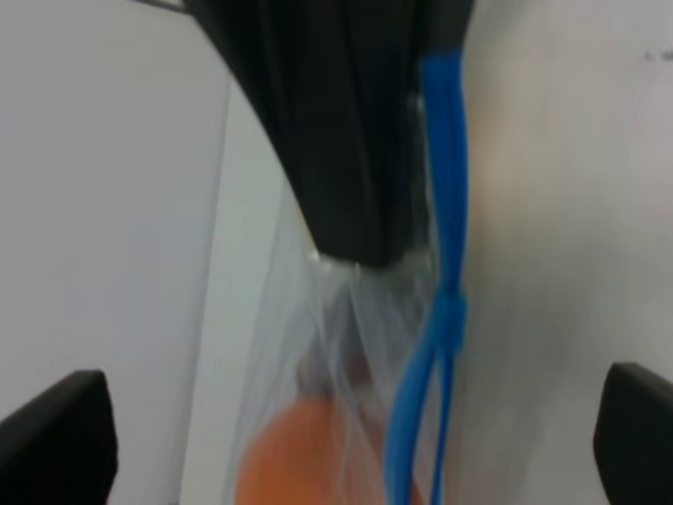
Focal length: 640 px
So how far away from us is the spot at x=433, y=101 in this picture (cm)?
I'd estimate 11.0 cm.
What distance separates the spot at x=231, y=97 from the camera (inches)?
The depth is 19.1 in.
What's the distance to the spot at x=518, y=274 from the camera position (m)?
0.256 m, roughly.
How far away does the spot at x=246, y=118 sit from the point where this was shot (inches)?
18.1 in from the camera.
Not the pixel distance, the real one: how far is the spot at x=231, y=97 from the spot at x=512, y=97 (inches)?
roughly 10.8 in
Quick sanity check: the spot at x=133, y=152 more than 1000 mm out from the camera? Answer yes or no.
no
